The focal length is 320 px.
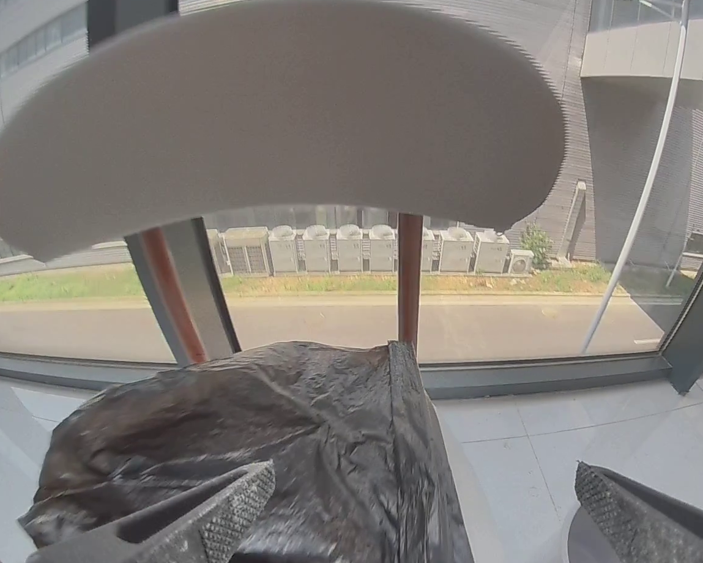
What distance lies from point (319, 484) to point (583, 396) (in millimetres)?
854

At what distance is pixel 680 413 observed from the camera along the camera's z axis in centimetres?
58.8

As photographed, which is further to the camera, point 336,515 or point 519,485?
point 519,485

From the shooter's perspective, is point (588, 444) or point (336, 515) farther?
point (588, 444)

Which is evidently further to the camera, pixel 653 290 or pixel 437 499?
pixel 653 290

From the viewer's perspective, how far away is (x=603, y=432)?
1.998 ft

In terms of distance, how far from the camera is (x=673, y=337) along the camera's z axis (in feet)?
2.182

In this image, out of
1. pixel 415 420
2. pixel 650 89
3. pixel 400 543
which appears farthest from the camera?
pixel 650 89

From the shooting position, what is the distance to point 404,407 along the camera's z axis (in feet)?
0.955

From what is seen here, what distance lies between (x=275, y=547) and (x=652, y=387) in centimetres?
113.2

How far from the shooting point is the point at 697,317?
1.928 ft

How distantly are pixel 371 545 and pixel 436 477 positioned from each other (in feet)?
0.251

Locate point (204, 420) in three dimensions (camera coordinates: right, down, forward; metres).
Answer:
(-0.149, 0.131, 0.288)

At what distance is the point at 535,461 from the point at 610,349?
44.7 centimetres

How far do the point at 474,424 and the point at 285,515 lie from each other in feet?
2.070

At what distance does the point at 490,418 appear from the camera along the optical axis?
2.315ft

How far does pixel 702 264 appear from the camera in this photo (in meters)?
0.574

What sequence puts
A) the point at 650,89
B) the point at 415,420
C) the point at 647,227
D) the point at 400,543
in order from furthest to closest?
the point at 647,227 > the point at 650,89 > the point at 415,420 > the point at 400,543

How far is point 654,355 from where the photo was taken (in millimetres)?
728

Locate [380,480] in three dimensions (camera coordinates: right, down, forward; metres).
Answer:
(0.019, 0.162, 0.230)

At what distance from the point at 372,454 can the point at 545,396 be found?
0.728 meters

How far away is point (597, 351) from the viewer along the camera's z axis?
0.752m

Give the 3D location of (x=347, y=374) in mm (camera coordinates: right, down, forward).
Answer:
(-6, 101, 338)
